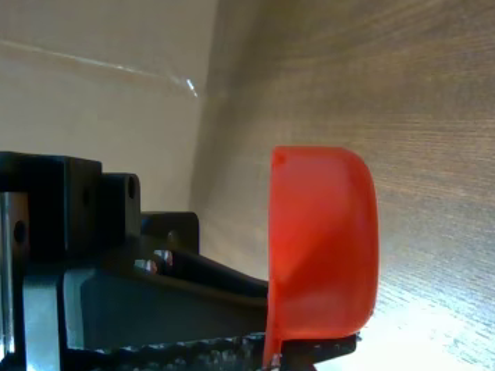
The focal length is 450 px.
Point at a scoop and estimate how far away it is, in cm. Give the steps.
Pixel: (323, 202)
Opposite edges: (269, 303), (371, 311)
Apparent span = √((371 - 269)² + (311 - 303)²) = 102 px
True span ≈ 2.6 cm
Distance = focal length × true span / apparent span = 450 × 2.6 / 102 = 11.5 cm
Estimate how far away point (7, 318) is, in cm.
10.9
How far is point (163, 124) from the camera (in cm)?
76.3
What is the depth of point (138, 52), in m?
0.730
